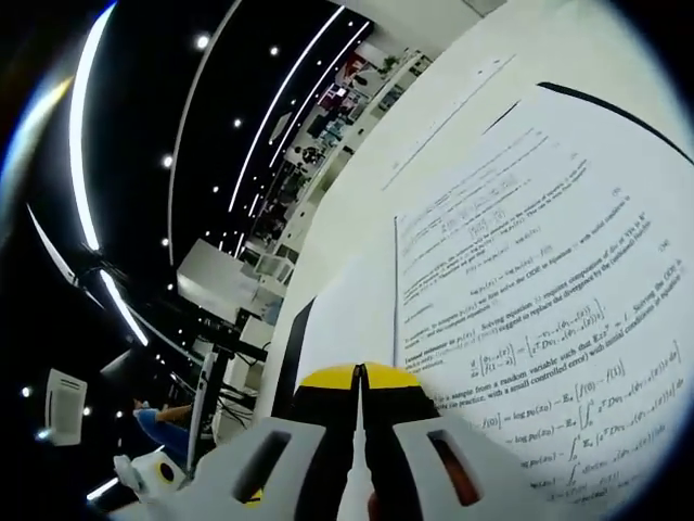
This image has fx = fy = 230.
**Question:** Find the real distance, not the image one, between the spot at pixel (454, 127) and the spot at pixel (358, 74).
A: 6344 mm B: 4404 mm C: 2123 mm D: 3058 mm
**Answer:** B

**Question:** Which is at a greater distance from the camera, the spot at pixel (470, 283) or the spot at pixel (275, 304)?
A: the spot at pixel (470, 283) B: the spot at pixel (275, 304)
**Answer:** B

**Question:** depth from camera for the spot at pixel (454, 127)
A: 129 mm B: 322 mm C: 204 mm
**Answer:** C

